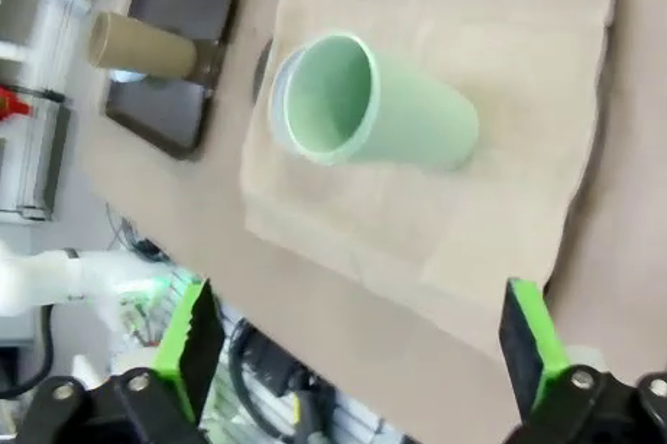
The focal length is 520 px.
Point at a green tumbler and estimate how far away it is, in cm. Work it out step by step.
Position in the image: (405, 127)
Opposite edges: (358, 160), (406, 61)
Size in the image = √((406 - 358)² + (160 - 61)²) = 110 px
Actual size ≈ 7.8 cm
Depth = focal length · actual size / size in the image = 520 · 7.8 / 110 = 36.9 cm
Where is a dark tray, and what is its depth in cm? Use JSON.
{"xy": [161, 110], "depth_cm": 83.2}
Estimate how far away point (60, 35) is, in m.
3.656
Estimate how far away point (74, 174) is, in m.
3.397
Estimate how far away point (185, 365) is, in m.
0.106
